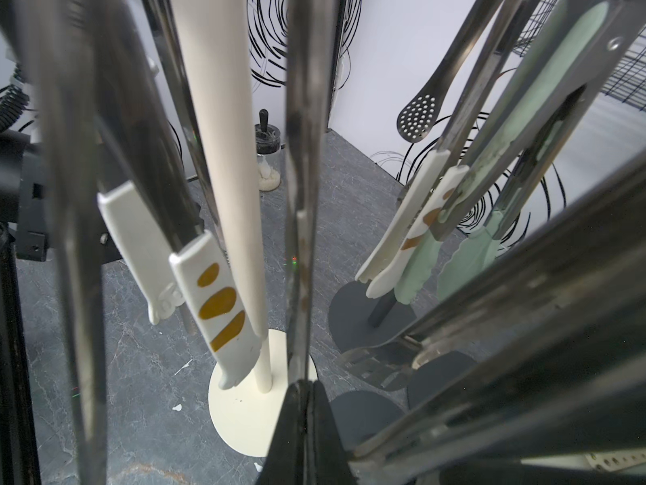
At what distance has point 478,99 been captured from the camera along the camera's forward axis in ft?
0.53

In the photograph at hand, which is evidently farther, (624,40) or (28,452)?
(28,452)

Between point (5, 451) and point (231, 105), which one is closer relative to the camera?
point (231, 105)

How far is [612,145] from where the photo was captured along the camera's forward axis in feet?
1.33

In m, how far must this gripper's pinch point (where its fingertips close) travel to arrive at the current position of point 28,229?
0.18

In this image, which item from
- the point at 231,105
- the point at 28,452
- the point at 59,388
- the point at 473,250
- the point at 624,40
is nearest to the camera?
the point at 231,105

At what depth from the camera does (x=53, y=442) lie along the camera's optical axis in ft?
0.92

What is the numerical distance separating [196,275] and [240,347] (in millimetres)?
51

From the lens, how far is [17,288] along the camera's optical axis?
37.0 centimetres

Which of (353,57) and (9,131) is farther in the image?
(353,57)

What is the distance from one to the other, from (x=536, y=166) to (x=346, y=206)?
1.338 feet

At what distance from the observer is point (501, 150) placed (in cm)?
16.6

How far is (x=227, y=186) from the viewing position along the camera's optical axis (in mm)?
96

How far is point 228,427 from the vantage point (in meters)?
0.32

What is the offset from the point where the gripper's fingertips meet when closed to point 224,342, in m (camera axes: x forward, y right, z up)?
(0.012, -0.034, 0.013)

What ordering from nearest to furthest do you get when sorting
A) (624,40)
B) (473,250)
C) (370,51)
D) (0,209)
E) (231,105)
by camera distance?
(231,105), (624,40), (0,209), (473,250), (370,51)

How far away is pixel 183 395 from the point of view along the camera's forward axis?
12.98 inches

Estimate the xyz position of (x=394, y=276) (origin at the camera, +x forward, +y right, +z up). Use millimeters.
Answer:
(231, 59, -26)

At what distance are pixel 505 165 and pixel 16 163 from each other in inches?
11.55

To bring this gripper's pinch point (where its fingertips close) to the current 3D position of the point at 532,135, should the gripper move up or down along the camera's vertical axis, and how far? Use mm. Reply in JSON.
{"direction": "up", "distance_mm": 106}

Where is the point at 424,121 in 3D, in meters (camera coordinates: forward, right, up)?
(0.262, 0.094, 0.106)

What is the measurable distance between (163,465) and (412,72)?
0.71 m

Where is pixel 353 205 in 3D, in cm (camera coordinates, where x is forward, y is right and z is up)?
(58.1, 6.2, 7.3)

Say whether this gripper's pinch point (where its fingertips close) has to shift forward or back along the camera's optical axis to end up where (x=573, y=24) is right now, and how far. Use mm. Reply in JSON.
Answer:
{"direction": "forward", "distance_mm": 34}

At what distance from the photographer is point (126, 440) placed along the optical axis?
0.967 feet

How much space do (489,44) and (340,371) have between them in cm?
35.4

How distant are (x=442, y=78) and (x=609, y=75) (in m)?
0.10
